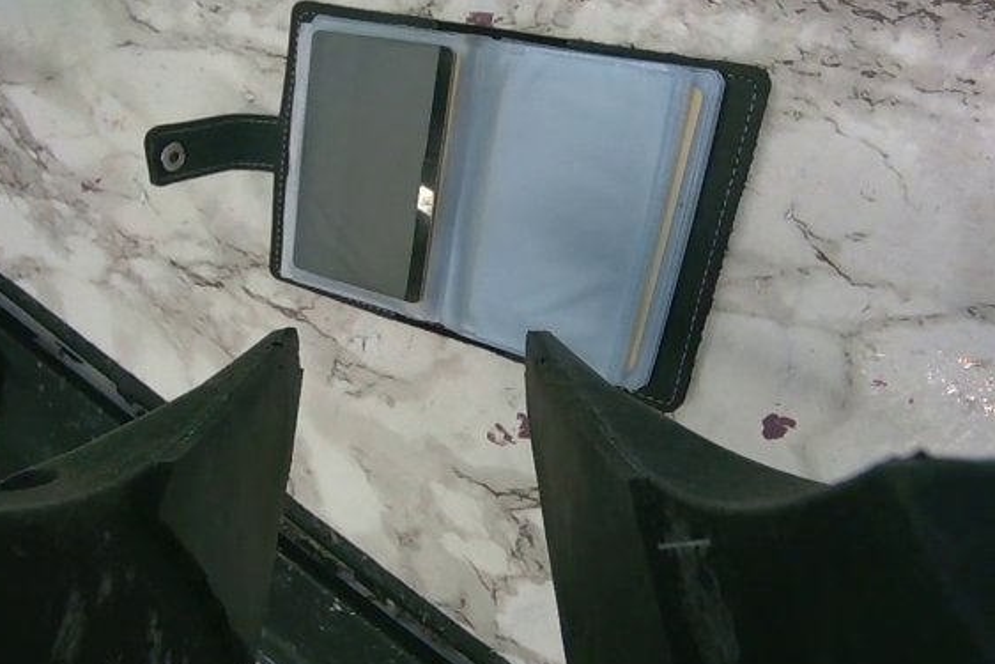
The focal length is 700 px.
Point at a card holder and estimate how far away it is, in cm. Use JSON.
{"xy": [485, 185], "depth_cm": 21.9}
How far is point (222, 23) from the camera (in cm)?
26.3
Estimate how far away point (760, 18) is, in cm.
18.6
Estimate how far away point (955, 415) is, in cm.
18.4
